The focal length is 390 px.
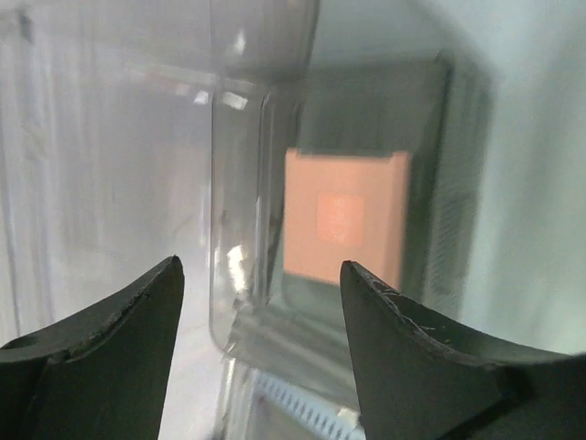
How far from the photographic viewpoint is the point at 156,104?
0.350 m

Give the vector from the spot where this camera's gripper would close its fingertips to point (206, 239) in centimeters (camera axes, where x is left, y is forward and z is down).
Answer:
(8.9, 31.0, 0.5)

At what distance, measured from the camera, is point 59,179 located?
0.975ft

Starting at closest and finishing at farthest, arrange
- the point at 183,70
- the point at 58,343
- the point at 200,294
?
the point at 58,343 → the point at 183,70 → the point at 200,294

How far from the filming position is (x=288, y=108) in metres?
0.449

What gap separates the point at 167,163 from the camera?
14.97 inches

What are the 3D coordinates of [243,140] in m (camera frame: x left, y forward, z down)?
(0.058, 0.452, -0.091)

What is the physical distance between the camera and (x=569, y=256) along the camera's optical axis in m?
0.342

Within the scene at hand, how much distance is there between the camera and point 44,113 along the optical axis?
274 mm

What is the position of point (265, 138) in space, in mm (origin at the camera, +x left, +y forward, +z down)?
(32, 453, -93)

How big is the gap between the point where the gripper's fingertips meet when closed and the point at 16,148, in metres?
0.227

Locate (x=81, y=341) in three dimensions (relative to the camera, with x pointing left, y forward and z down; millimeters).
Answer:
(40, 71, 23)

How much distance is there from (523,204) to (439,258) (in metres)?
0.123

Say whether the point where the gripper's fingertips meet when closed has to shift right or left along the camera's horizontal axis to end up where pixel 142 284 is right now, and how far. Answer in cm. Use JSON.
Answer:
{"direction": "left", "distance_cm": 3.0}

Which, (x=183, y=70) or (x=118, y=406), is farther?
(x=183, y=70)

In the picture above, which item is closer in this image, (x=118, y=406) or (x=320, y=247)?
(x=118, y=406)

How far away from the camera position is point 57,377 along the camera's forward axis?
0.058 metres

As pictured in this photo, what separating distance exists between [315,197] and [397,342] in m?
0.240

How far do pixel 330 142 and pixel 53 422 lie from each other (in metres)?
0.408

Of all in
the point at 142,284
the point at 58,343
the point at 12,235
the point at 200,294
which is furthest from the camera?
the point at 200,294

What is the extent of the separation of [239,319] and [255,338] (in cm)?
3.5

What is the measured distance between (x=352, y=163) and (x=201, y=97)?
0.182 meters

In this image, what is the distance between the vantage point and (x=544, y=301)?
35.6cm

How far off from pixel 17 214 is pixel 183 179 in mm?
160

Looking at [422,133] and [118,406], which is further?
[422,133]

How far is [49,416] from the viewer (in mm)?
58

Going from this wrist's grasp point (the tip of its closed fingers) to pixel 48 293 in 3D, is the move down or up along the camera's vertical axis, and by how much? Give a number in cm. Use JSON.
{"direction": "down", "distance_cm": 4.4}
